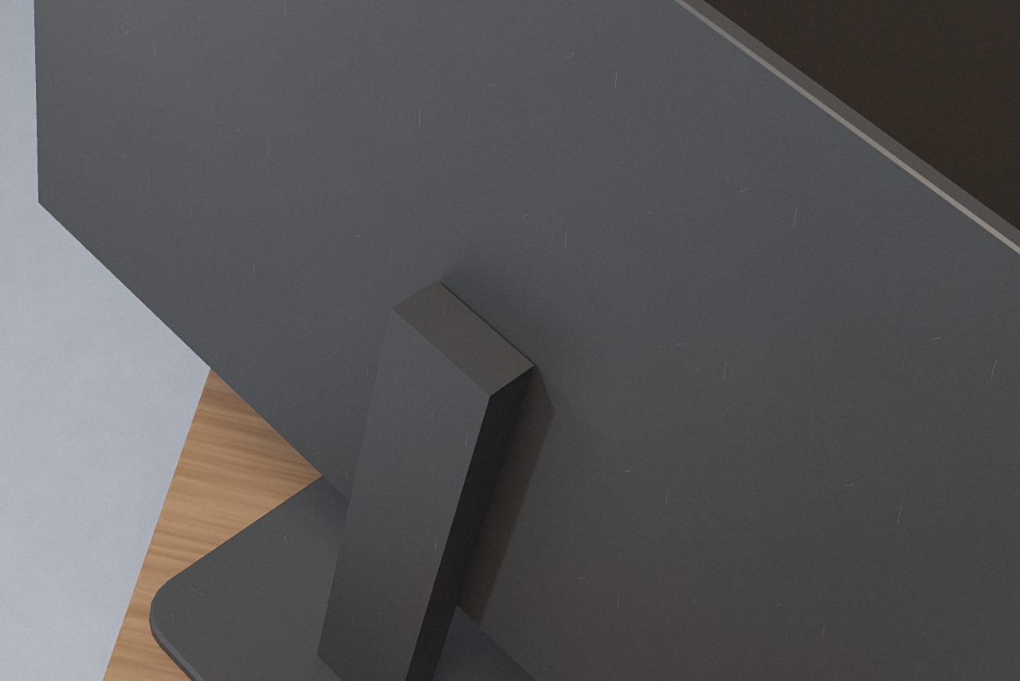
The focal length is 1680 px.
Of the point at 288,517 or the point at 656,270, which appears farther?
the point at 288,517

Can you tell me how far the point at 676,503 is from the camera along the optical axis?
63.5cm

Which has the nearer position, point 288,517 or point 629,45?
point 629,45

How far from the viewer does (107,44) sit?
770mm

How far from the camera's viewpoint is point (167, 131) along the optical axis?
0.769 meters

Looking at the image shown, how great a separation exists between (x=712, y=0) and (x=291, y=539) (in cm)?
43.8

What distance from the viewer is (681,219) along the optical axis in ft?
1.838

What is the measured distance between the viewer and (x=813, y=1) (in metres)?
1.060

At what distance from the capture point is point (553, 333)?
0.639 metres

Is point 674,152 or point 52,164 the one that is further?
point 52,164

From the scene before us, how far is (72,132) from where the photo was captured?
835 mm

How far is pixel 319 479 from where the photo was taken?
93.0cm

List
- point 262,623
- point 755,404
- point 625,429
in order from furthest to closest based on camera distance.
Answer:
point 262,623, point 625,429, point 755,404

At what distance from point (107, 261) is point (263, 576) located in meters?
0.184

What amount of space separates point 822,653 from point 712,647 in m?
0.058

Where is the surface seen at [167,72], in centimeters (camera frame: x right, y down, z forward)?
(-15.1, -11.9, 74.5)

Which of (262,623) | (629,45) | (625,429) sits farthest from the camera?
(262,623)

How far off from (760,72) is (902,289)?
0.256 ft

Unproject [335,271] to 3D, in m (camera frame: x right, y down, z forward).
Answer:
(-0.075, -0.030, 0.726)

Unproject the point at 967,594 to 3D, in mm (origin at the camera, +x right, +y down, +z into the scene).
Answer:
(149, 83, 550)

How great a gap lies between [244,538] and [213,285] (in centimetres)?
15.9

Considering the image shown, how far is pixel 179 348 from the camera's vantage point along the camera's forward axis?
207.2cm

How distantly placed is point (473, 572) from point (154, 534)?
0.220 m
